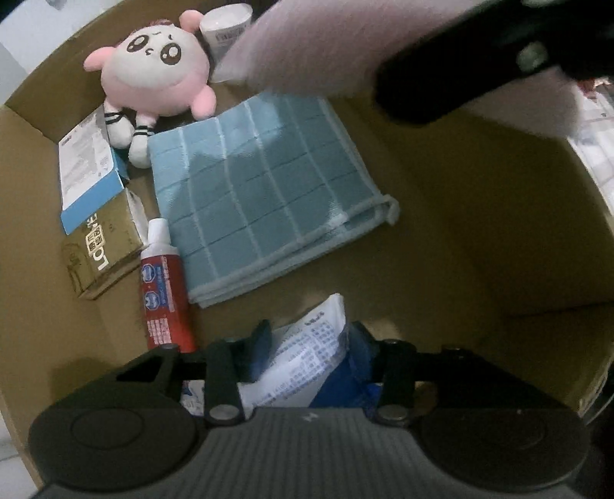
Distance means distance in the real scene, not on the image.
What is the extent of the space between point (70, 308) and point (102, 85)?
0.555 ft

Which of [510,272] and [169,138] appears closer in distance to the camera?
[510,272]

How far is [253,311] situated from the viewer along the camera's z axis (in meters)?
0.186

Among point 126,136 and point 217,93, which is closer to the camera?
point 126,136

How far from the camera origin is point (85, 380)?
0.138 metres

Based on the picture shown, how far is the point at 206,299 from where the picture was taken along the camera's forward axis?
180mm

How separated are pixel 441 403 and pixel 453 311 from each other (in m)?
0.136

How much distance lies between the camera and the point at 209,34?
167 mm

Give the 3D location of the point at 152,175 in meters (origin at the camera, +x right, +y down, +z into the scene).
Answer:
(-0.118, -0.074, 0.195)

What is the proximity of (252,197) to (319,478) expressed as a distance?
16.7 centimetres

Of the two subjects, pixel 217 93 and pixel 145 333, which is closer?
pixel 145 333

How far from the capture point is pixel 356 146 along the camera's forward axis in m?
0.200

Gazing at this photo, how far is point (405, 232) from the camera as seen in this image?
0.620ft

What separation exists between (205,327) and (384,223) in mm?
139

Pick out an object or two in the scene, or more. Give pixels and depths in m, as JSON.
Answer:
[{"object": "red toothpaste tube", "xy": [163, 291], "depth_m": 0.163}, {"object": "pink plush doll", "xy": [153, 73], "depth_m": 0.152}, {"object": "brown carton", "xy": [103, 253], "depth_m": 0.161}, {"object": "white roll", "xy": [226, 28], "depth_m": 0.164}, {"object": "cardboard box", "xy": [517, 230], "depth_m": 0.134}, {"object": "folded blue towel", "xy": [261, 200], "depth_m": 0.182}]

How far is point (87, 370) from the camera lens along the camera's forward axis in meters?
0.142

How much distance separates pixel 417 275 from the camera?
0.604 ft

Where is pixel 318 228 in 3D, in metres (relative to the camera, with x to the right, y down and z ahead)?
(0.009, -0.027, 0.181)
